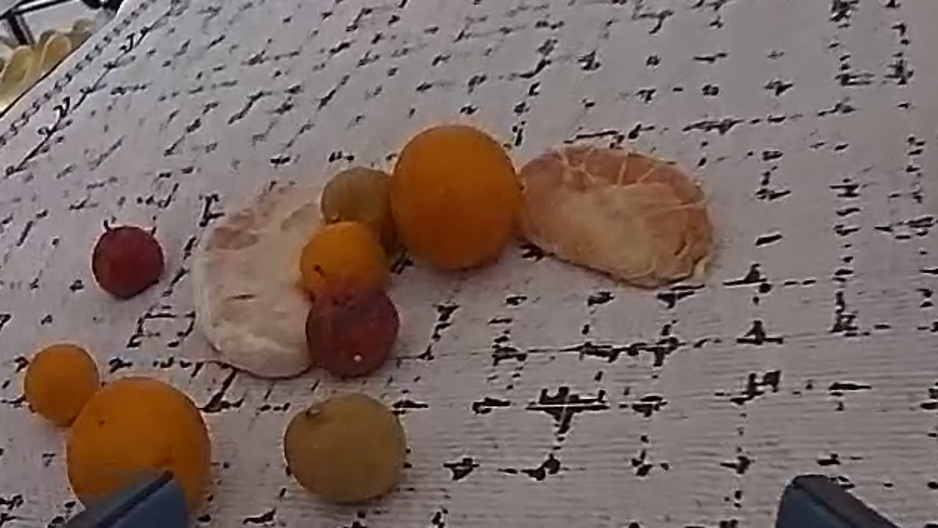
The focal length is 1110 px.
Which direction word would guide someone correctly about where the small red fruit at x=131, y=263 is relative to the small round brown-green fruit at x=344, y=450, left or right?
Left.

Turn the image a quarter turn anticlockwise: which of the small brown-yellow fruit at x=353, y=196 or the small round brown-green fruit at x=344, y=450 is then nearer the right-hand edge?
The small round brown-green fruit.

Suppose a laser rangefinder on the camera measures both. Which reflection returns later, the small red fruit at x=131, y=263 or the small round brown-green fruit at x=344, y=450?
The small red fruit.

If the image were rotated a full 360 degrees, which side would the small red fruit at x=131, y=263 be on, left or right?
Left.

